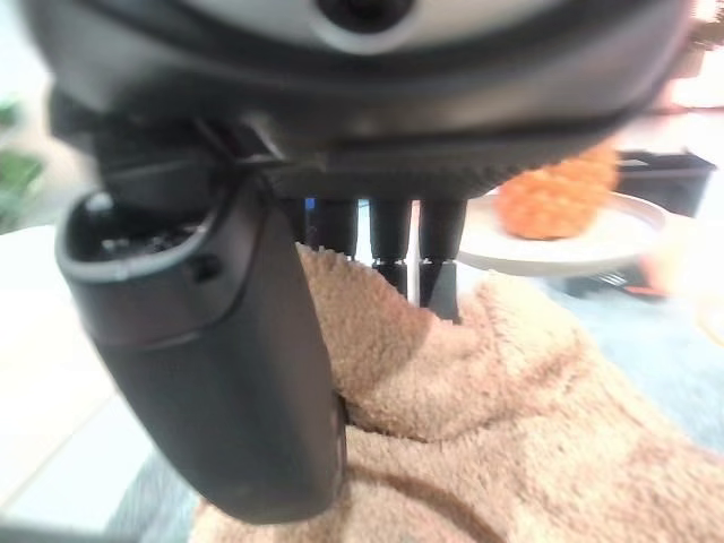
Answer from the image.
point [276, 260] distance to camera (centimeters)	6
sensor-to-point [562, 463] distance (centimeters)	9
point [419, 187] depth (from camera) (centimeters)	8
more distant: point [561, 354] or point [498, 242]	point [498, 242]
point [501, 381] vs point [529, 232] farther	point [529, 232]
